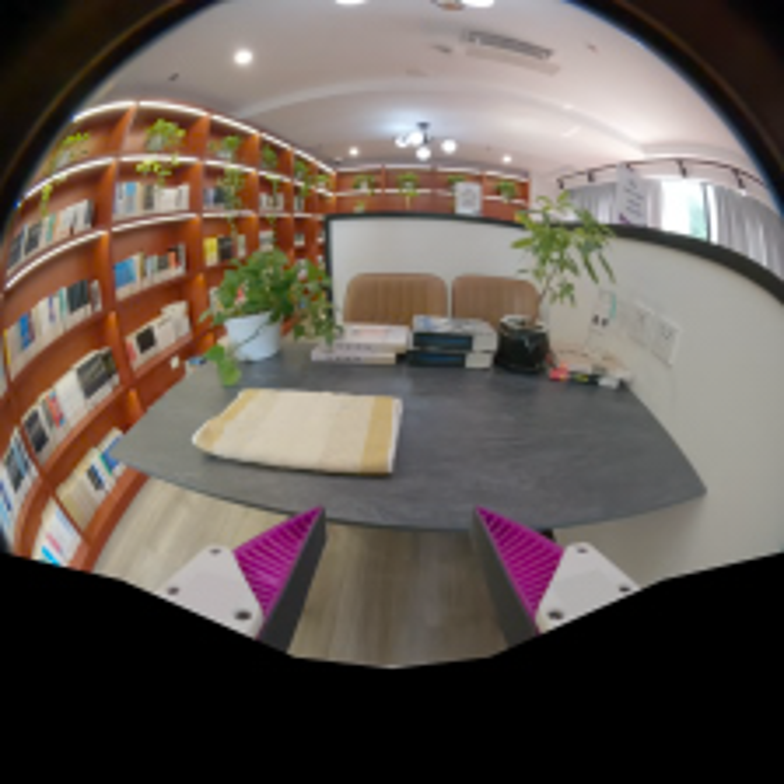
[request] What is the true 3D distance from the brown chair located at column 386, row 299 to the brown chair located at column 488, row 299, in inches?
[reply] Roughly 17.4 inches
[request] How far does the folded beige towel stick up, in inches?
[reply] Roughly 1.0 inches
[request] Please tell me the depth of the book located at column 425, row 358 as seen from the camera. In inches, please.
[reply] Roughly 28.8 inches
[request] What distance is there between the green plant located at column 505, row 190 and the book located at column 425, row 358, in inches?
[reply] Roughly 189.0 inches
